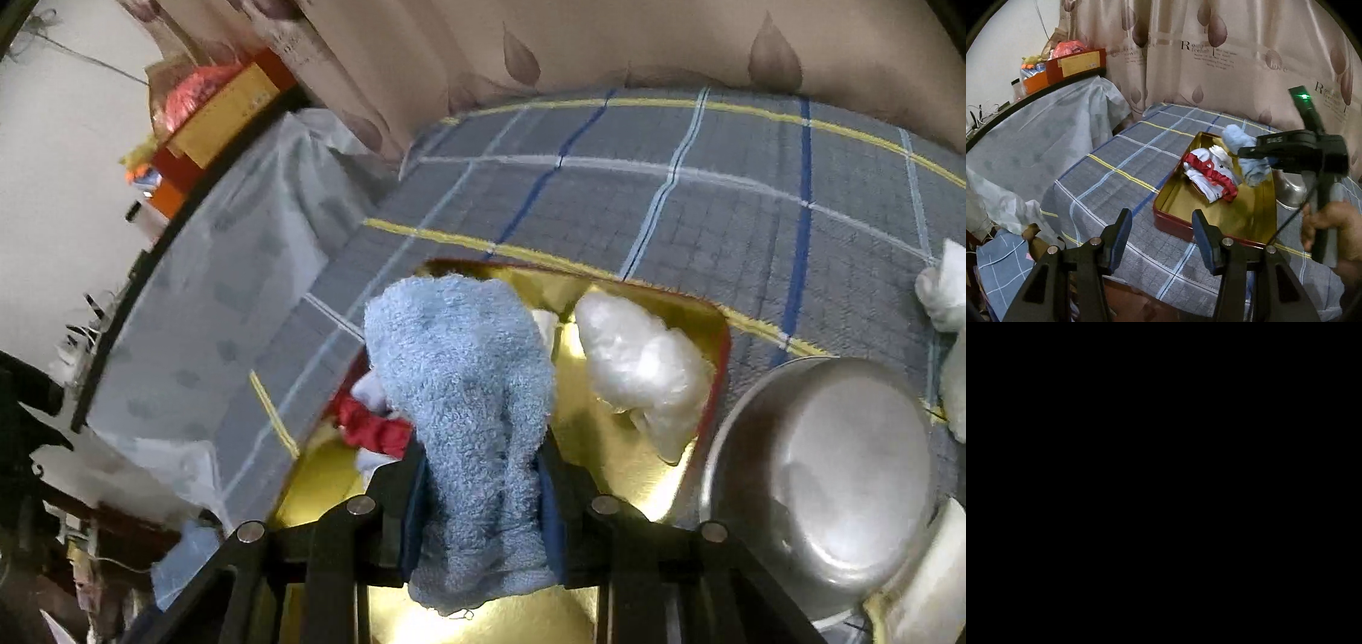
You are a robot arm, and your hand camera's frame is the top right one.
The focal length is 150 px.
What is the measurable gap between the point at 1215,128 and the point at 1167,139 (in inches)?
6.69

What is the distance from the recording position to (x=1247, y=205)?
23.9cm

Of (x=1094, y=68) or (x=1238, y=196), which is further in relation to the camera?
(x=1094, y=68)

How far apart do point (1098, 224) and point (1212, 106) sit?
0.575 meters

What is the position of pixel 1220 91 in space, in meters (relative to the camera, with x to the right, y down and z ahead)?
(0.224, -0.301, 0.493)

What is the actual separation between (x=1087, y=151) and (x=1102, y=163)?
455mm

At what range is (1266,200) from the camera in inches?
8.44

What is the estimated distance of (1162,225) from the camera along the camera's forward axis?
20.1cm

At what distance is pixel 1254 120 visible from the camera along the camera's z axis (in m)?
0.478

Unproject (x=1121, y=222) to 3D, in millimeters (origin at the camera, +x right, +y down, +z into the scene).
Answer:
(-27, 34, 95)

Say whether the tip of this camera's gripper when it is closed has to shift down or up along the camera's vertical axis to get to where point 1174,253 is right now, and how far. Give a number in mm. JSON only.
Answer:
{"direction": "down", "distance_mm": 77}

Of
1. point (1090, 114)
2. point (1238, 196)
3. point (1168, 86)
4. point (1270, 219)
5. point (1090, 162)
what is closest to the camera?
point (1270, 219)

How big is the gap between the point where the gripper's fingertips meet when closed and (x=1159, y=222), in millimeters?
77

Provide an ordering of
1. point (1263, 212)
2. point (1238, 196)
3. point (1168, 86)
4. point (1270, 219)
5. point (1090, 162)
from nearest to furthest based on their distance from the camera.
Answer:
point (1270, 219) < point (1263, 212) < point (1238, 196) < point (1090, 162) < point (1168, 86)

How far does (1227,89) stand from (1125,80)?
1.726 ft

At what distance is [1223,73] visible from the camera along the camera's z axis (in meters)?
0.429

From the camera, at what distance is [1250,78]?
38.4 centimetres

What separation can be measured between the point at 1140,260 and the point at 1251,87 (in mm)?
583

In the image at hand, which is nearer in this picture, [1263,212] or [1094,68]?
[1263,212]

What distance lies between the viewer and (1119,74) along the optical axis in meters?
0.684

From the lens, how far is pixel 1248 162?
0.686ft

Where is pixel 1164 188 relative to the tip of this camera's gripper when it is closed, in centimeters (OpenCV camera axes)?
(0.5, -1.0, 9.2)

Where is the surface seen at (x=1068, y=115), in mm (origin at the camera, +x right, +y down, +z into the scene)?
(-457, -270, 611)

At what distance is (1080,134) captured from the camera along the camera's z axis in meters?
0.679

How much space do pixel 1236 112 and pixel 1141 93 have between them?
0.401 meters

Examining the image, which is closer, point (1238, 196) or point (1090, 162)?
point (1238, 196)

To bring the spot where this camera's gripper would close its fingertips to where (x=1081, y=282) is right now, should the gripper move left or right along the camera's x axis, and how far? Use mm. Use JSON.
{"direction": "left", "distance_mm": 34}
